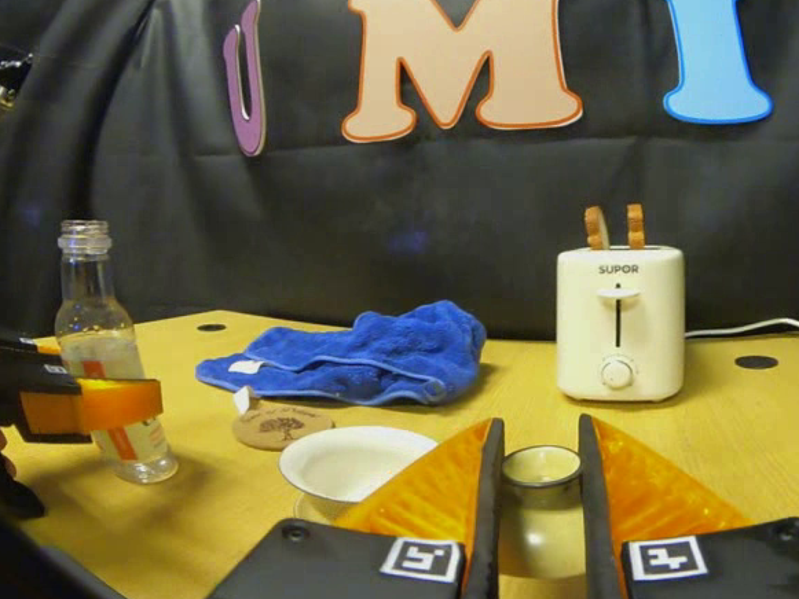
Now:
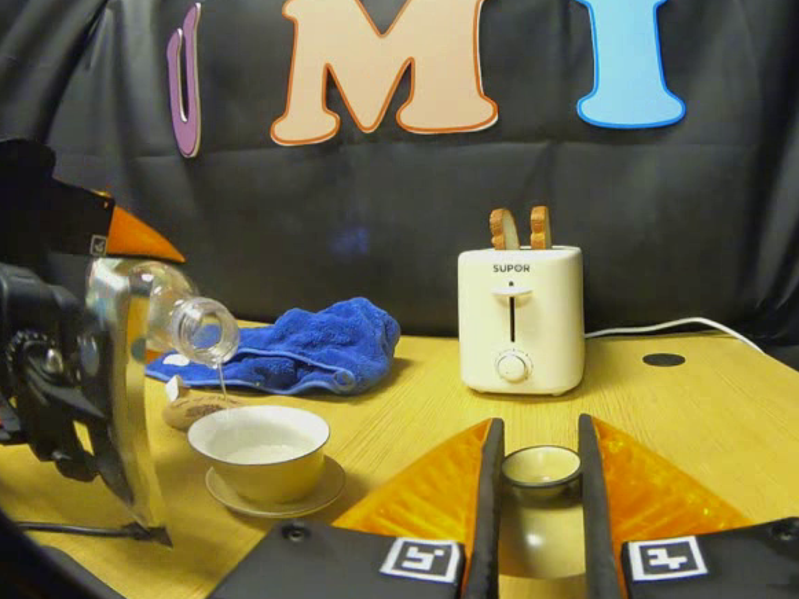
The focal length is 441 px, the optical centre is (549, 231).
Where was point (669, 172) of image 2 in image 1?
[758, 168]
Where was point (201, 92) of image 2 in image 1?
[265, 89]
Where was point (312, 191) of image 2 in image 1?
[388, 190]
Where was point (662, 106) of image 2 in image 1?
[749, 101]
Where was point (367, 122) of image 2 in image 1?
[446, 118]
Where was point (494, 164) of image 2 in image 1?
[579, 160]
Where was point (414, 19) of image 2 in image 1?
[489, 12]
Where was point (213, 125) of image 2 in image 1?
[279, 123]
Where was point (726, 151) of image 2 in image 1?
out of view
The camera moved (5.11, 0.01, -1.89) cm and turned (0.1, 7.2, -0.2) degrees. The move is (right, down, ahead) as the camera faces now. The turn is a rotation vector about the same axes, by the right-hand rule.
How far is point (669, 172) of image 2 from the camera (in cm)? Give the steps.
Same point in image 1: (758, 168)
Lens distortion: too large to triangulate
Depth by eye ≈ 66.5 cm
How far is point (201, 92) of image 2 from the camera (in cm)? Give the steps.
Same point in image 1: (265, 89)
Lens distortion: too large to triangulate
Depth by eye ≈ 61.5 cm
